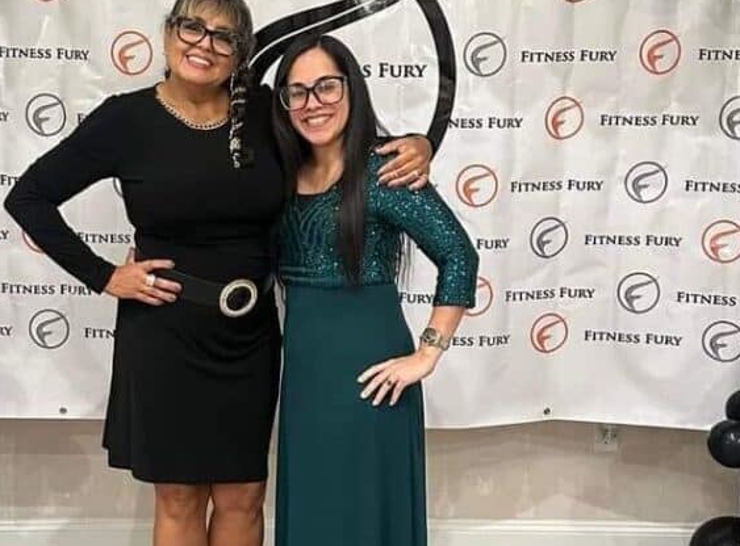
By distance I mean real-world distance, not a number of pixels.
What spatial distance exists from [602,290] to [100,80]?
1.41 m

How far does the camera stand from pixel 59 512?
3095 millimetres

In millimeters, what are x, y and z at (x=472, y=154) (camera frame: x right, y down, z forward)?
(260, -305, 2839)

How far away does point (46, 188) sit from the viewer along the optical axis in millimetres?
2241

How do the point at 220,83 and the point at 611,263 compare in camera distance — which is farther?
the point at 611,263

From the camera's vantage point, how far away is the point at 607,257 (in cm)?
293

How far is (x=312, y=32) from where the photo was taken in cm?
273

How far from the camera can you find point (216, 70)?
7.05 feet

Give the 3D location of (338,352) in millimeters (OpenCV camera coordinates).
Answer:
(-63, 155, 2165)

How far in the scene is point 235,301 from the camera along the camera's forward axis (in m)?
2.24

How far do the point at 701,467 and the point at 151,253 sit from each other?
176 cm

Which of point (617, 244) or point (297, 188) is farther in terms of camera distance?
point (617, 244)

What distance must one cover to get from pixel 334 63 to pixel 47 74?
984 millimetres

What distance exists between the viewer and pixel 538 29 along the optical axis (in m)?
2.78

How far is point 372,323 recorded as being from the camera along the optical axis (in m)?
2.18

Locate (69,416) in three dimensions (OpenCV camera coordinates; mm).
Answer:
(-809, 387, 2921)

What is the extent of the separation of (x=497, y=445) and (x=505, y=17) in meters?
1.19

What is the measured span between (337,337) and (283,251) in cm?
21

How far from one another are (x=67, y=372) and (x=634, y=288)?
4.95 ft

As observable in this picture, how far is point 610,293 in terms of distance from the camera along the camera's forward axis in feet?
9.67
